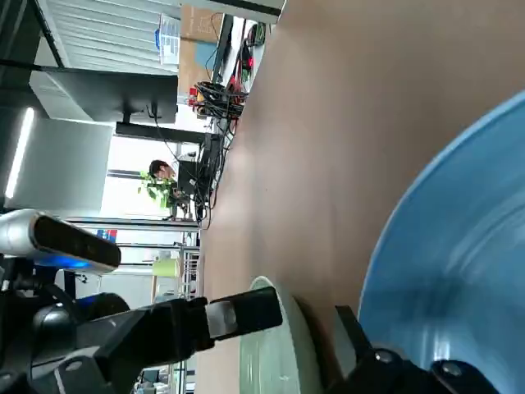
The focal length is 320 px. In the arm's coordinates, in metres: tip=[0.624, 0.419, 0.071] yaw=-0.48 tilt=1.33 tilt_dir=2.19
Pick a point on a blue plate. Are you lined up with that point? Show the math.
Blue plate: at (444, 295)
Where the gripper would land, going straight down: (379, 308)
Error right in the picture: about 0.050 m
Error up in the picture: about 0.005 m
Picture right, in the arm's axes = (cos(yaw), sin(yaw)) = (cos(-0.48), sin(-0.48)) = (0.887, -0.462)
Picture up, in the arm's axes = (-sin(yaw), cos(yaw)) = (0.462, 0.887)
Move = error right * picture right + error up * picture up = 0.050 * (0.887, -0.462) + 0.005 * (0.462, 0.887) = (0.047, -0.019) m
Goal = tip + move = (0.624, 0.419) + (0.047, -0.019) = (0.671, 0.400) m
Length of the move = sqrt(0.047^2 + (-0.019)^2) = 0.051 m
Lined up (within 0.02 m)? 0.051 >= 0.02, so no
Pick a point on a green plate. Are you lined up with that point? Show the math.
Green plate: at (277, 356)
Where the gripper would land, going straight down: (379, 308)
Error right in the picture: about -0.178 m
Error up in the picture: about -0.045 m
Picture right, in the arm's axes = (cos(yaw), sin(yaw)) = (cos(-0.48), sin(-0.48)) = (0.887, -0.462)
Picture up, in the arm's axes = (-sin(yaw), cos(yaw)) = (0.462, 0.887)
Move = error right * picture right + error up * picture up = -0.178 * (0.887, -0.462) + (-0.045) * (0.462, 0.887) = (-0.179, 0.042) m
Goal = tip + move = (0.624, 0.419) + (-0.179, 0.042) = (0.445, 0.461) m
Length of the move = sqrt((-0.179)^2 + 0.042^2) = 0.184 m
Lined up (within 0.02 m)? 0.184 >= 0.02, so no
